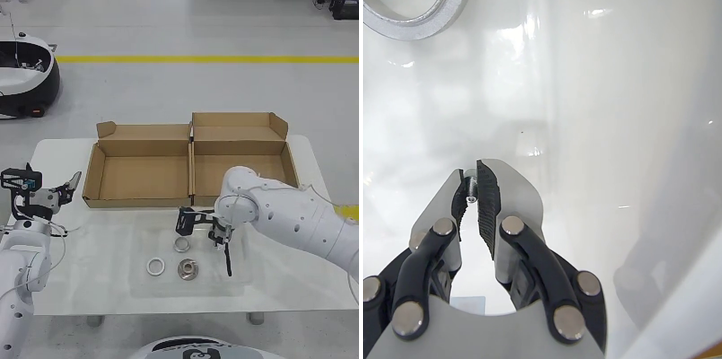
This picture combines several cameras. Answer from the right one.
(1) Checking: how far is the spot at pixel (492, 158) from my camera right now?
A: 49.5 centimeters
B: 12.8 centimeters
C: 25.1 centimeters
D: 6.5 centimeters
Solution: B
(2) Could you tell me how far apart the spot at pixel (461, 320) and the spot at pixel (553, 247) really are?
A: 14.9 centimeters
B: 8.6 centimeters
Solution: A
(3) What's the camera depth reading for the small threaded bolt at pixel (470, 189)?
A: 17.1 centimeters
B: 8.0 centimeters
C: 11.7 centimeters
Solution: C
(4) Give the 3D distance separating the white tray at pixel (595, 82) and the small threaded bolt at pixel (470, 189).
A: 8.5 centimeters
B: 4.5 centimeters
Solution: A
